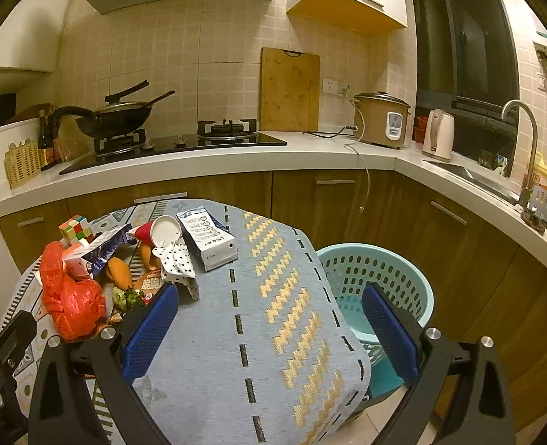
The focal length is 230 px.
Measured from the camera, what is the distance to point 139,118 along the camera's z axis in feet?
2.06

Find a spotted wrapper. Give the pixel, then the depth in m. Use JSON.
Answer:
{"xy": [178, 261], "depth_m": 0.250}

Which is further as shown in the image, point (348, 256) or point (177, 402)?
point (348, 256)

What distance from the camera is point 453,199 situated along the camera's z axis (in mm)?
484

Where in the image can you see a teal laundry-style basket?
(376,279)

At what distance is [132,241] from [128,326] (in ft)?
1.05

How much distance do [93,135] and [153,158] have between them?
0.35 m

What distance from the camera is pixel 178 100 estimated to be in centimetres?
88.3

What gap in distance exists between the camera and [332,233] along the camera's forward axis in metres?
0.77

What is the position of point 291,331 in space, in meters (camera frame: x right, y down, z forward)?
(0.020, 0.120, 0.228)

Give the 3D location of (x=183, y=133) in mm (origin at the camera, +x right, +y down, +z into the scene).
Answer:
(-429, -428, 963)

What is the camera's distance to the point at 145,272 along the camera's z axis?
0.30 metres

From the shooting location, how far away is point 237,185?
1.904 feet

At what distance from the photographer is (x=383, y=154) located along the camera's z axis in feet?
2.29

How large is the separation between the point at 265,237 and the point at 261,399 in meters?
0.27

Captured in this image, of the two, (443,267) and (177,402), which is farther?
(443,267)

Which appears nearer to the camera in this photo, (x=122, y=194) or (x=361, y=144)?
(x=122, y=194)

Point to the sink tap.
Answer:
(535, 138)

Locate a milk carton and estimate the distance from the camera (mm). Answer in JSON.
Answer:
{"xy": [208, 239], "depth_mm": 319}

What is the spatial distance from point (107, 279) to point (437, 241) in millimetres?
825

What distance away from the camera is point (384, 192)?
2.480 ft
